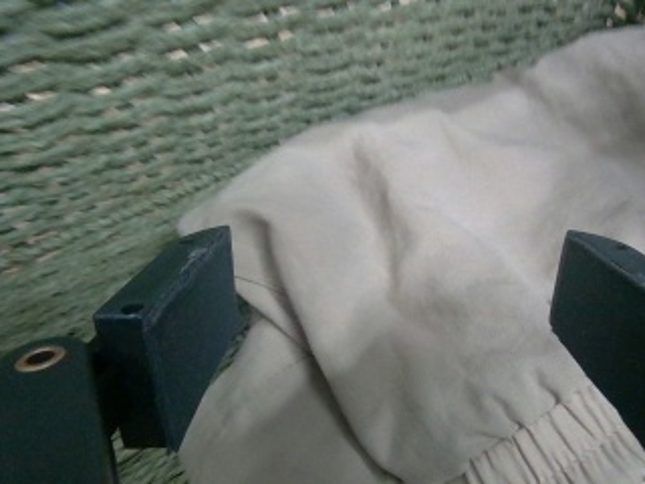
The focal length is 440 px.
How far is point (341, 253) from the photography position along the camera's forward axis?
141mm

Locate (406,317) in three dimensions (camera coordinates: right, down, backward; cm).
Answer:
(2.6, 2.4, -13.5)

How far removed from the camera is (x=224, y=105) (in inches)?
6.55

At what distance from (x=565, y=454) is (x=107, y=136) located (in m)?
0.168

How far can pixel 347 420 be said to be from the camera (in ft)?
0.396

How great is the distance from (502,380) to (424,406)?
0.023 m

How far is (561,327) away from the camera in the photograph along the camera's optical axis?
0.093 meters

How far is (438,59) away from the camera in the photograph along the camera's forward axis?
214 millimetres

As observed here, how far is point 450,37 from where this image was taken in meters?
0.204

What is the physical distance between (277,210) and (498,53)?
7.27 inches

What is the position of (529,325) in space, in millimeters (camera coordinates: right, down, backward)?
(64, 26, -131)

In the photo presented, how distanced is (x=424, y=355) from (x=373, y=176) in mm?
70

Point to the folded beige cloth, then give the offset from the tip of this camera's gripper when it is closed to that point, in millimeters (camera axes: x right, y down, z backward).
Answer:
(452, 293), offset (24, 9, -25)

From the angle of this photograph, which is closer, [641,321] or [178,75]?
[641,321]

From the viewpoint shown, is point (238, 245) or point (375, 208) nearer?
point (238, 245)

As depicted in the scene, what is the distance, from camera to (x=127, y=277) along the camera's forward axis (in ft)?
0.561

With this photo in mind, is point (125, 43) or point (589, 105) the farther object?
point (589, 105)

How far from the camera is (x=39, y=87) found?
12.7 cm
